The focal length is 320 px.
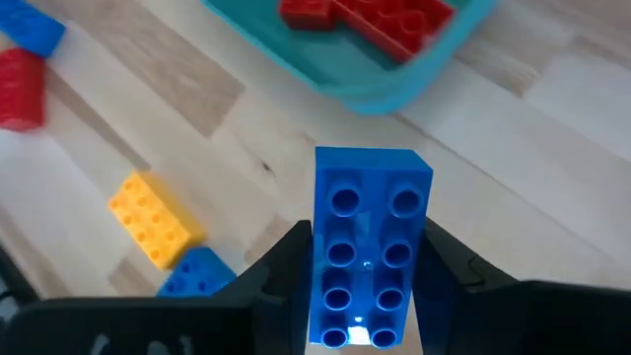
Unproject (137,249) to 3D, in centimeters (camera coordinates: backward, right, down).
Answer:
(-23.8, -13.6, 5.3)

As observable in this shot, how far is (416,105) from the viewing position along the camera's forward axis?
18.8 centimetres

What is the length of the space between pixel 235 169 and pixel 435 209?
0.131 m

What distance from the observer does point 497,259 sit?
171 mm

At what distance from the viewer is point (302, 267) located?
75mm

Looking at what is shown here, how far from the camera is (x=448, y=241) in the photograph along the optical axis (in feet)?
0.276

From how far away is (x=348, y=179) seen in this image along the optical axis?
8.8cm

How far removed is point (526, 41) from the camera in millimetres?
173

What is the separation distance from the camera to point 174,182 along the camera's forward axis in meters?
0.232

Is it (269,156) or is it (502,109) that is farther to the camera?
(269,156)

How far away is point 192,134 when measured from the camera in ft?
0.754

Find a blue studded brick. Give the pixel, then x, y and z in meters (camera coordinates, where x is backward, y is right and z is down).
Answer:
(372,246), at (-0.095, 0.016, 0.020)

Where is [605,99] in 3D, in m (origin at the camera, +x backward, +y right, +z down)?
(-0.162, 0.146, -0.041)

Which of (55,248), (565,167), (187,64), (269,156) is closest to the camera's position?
(565,167)

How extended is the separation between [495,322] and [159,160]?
9.49 inches

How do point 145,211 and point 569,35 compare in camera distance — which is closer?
point 569,35

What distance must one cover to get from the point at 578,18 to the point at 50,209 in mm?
391

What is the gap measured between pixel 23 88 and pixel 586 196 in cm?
39.8
